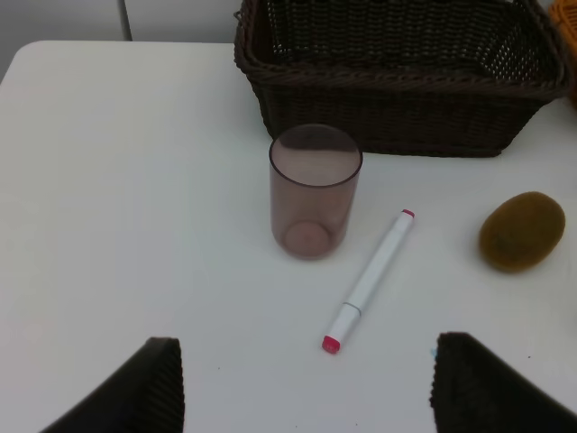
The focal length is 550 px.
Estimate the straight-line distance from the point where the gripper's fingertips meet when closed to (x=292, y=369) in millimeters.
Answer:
300

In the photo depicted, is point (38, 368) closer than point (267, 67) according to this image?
Yes

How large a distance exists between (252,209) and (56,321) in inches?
7.47

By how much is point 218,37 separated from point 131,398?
704 millimetres

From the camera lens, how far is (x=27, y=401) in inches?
15.33

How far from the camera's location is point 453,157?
570mm

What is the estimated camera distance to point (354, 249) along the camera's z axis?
0.487m

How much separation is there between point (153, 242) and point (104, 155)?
12.7 cm

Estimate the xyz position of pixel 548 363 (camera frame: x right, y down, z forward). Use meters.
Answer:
(0.198, 0.111, 0.428)

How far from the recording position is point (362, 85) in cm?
48.0

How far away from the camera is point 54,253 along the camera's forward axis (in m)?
0.470

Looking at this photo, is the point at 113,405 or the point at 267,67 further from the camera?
the point at 267,67

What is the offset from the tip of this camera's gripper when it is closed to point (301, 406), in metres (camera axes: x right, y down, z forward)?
(0.002, 0.104, 0.272)

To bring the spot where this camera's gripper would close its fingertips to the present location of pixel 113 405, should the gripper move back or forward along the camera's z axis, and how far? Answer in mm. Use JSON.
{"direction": "back", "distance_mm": 33}

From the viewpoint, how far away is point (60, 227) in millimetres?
488

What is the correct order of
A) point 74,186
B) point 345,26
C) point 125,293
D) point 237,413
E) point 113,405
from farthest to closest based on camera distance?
point 345,26 > point 74,186 > point 125,293 > point 237,413 > point 113,405

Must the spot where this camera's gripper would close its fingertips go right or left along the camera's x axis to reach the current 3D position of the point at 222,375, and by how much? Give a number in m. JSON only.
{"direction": "left", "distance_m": 0.056}

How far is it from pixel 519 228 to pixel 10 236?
43.4 cm

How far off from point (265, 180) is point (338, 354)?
19.3 centimetres

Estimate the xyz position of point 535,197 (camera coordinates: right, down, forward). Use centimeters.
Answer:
(20.5, -1.9, 46.6)

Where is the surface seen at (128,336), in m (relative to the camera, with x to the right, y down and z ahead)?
(-0.127, 0.090, 0.422)

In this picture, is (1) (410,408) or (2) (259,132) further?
(2) (259,132)

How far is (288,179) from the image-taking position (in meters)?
0.396

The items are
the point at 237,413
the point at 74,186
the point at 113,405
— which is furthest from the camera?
the point at 74,186

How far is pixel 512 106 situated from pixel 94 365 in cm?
41.3

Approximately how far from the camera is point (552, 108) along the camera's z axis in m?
0.631

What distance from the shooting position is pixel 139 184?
52.6 cm
